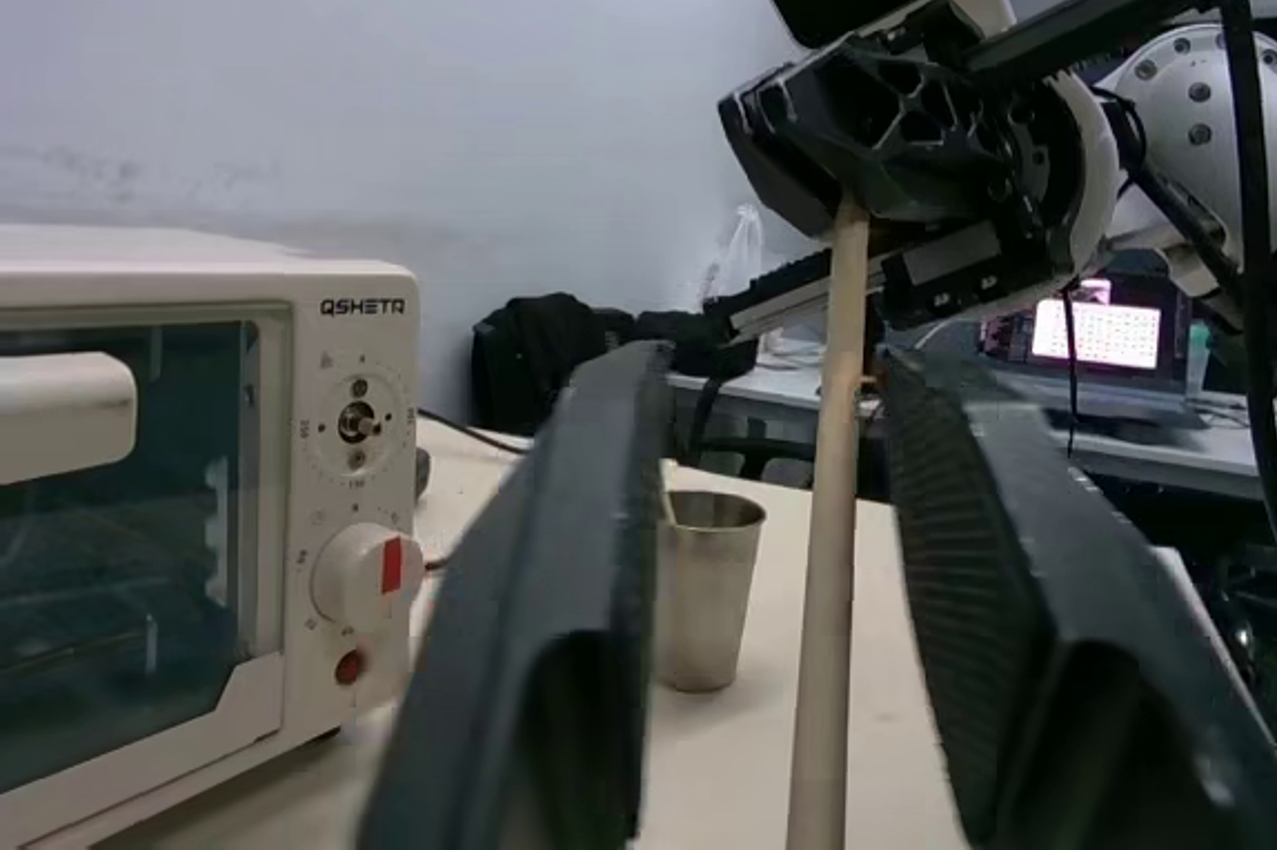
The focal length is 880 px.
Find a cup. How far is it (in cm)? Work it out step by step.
Location: (706, 586)
Endpoints: (696, 693), (717, 492)
Size in the image = √((717 - 696)² + (693 - 492)²) = 202 px
Real size ≈ 10.4 cm
Depth = focal length × real size / size in the image = 880 × 10.4 / 202 = 45.3 cm
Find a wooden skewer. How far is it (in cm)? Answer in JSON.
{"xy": [830, 519], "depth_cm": 10.3}
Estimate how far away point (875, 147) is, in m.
0.15
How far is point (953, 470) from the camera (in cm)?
7.7
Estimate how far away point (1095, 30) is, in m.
0.17
